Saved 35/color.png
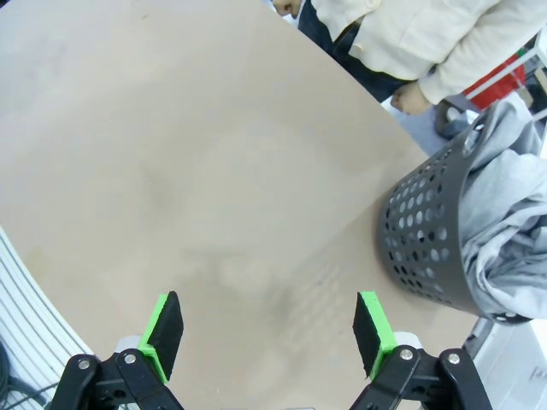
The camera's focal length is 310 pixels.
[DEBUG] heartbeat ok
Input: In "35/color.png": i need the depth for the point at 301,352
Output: 15 in
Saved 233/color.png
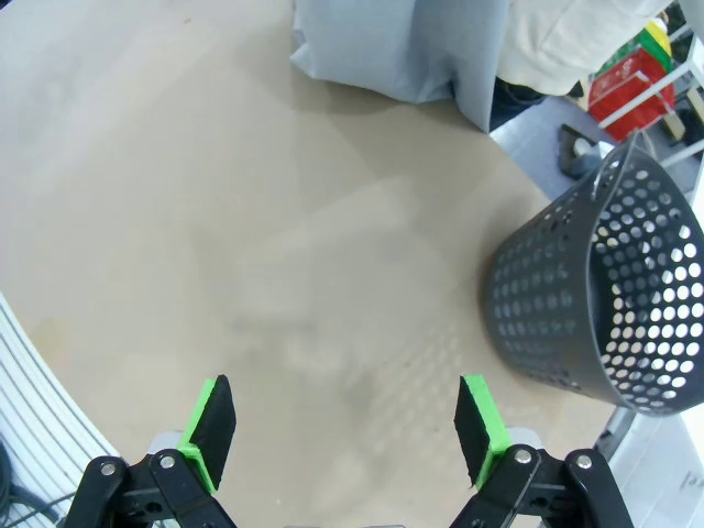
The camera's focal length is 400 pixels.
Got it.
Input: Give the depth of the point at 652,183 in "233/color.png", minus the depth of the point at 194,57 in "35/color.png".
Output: -5 in
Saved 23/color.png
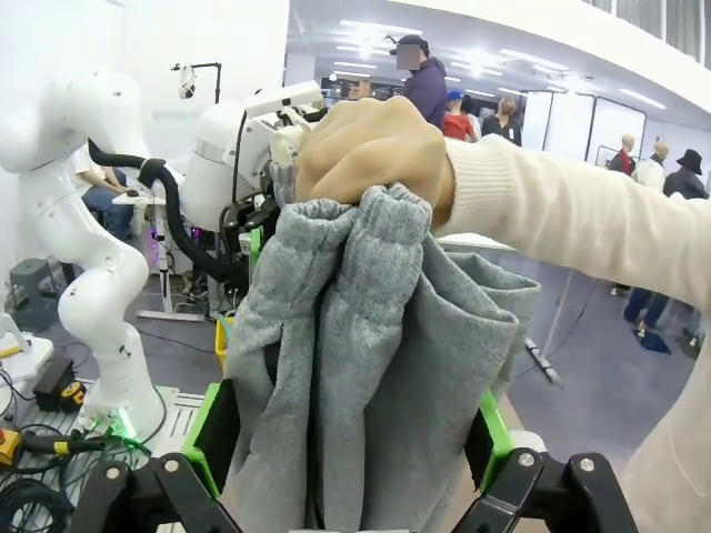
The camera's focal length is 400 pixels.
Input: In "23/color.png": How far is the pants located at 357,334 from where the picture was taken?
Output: 4 in
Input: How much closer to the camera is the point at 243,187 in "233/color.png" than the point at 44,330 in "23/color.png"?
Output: 66 in
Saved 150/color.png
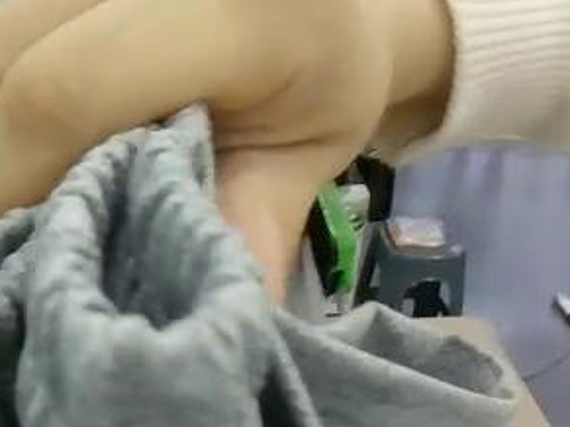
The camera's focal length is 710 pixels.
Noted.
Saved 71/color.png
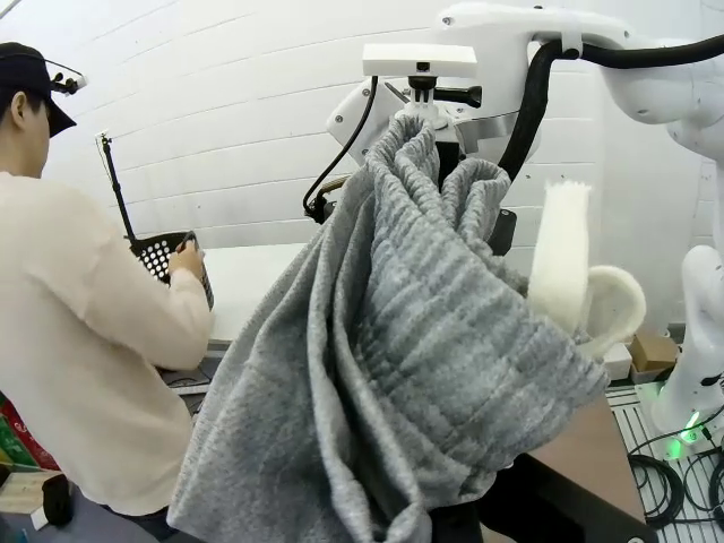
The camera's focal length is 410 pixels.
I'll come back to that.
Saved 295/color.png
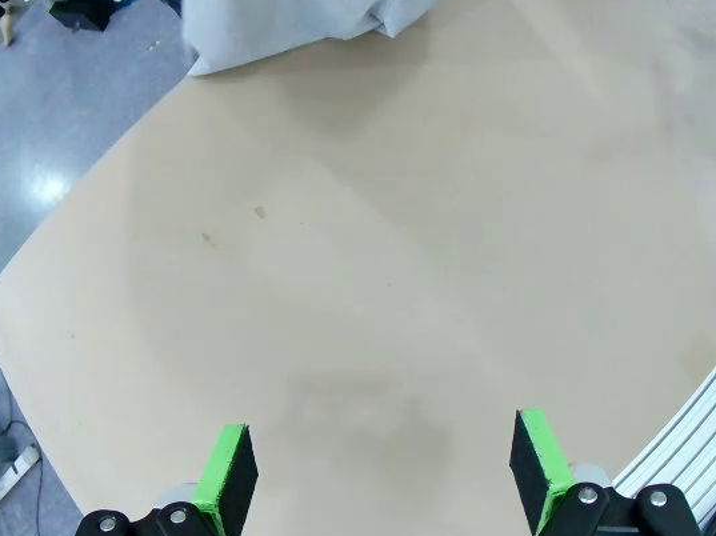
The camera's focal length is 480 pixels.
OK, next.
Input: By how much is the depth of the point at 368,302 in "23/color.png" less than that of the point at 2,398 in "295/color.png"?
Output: 50 in
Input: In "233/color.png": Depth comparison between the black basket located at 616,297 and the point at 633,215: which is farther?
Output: the black basket located at 616,297
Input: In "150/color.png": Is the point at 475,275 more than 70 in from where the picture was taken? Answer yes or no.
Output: yes
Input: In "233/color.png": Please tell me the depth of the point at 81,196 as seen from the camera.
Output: 14 in
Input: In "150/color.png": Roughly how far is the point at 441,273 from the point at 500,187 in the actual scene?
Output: 68 in
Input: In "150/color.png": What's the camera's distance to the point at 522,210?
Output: 135 in
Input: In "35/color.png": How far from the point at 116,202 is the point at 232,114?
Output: 8 in
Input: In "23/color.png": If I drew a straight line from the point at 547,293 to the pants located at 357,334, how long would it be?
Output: 146 in
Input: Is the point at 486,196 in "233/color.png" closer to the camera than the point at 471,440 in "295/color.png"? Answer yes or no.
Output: no
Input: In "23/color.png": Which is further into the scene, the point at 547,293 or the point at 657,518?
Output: the point at 547,293
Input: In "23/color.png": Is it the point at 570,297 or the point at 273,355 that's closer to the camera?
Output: the point at 273,355
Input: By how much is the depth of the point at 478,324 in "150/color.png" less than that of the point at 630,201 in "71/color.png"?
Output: 23 in
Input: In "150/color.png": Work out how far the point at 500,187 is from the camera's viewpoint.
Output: 146 in
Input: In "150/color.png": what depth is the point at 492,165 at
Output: 156 in
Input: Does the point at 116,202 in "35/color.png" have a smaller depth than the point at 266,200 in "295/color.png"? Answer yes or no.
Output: yes
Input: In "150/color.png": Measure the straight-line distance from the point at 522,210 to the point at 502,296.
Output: 35 in
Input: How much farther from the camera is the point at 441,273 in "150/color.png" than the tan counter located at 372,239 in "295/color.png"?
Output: 69 in
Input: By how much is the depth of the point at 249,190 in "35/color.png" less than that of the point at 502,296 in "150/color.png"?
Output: 89 in
